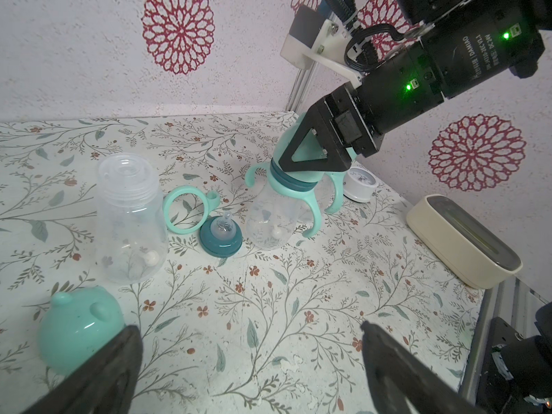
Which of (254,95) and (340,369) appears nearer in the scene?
(340,369)

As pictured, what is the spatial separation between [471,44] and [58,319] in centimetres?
37.8

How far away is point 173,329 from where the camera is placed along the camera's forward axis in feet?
0.834

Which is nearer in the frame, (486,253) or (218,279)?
(218,279)

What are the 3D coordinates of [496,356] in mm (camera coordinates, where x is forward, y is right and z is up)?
(391, 339, -216)

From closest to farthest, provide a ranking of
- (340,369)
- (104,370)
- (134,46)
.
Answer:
(104,370)
(340,369)
(134,46)

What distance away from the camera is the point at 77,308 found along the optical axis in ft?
0.628

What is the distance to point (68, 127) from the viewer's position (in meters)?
0.393

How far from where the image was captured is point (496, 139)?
0.555m

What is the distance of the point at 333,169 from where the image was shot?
0.778 feet

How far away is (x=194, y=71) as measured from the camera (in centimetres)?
56.3

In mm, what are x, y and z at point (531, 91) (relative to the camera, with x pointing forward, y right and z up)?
(504, 507, 216)

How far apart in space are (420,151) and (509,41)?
1.772ft

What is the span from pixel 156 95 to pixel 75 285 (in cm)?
45.0

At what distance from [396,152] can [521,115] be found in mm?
242

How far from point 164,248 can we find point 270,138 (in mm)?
447

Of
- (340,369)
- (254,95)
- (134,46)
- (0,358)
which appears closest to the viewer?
(0,358)

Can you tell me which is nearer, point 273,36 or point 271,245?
point 271,245

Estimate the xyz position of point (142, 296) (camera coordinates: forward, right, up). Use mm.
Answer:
(263, -159, -99)

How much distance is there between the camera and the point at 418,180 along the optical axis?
67.9cm

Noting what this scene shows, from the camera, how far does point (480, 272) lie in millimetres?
488

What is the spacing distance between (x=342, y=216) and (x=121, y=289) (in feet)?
1.373

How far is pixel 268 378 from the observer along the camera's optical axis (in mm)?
260
